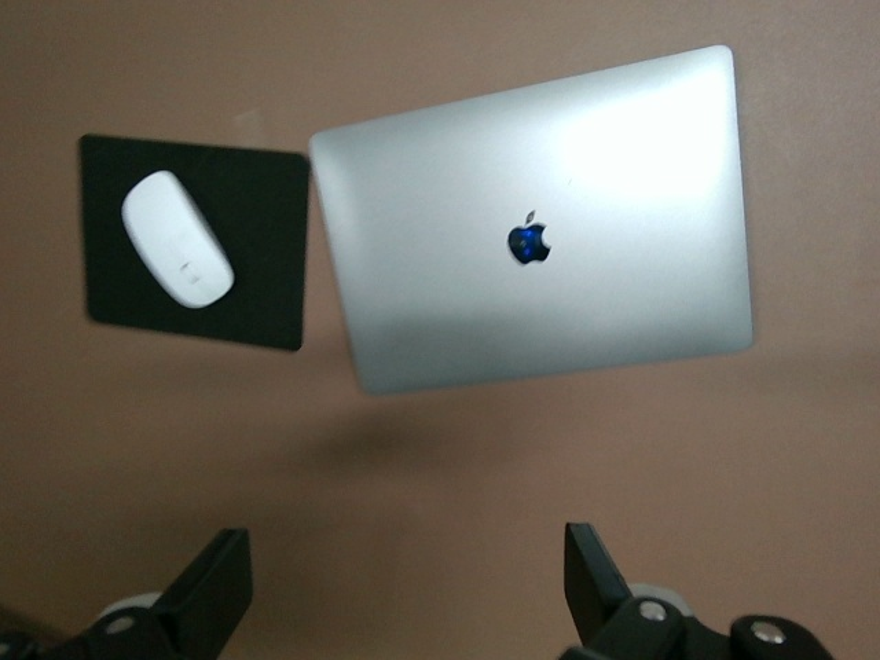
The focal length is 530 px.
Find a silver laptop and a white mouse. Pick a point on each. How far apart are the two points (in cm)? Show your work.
Silver laptop: pixel (547, 227), depth ≈ 38.9 cm
White mouse: pixel (169, 233), depth ≈ 42.5 cm
Difference in the image plane ≈ 29.6 cm
Depth difference = 42.5 - 38.9 = 3.6 cm
Distance = √(difference in the image plane² + depth difference²) = √(29.6² + 3.6²) = 29.8 cm
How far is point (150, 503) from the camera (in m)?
0.51
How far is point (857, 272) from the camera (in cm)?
36.9
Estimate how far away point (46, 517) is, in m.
0.53
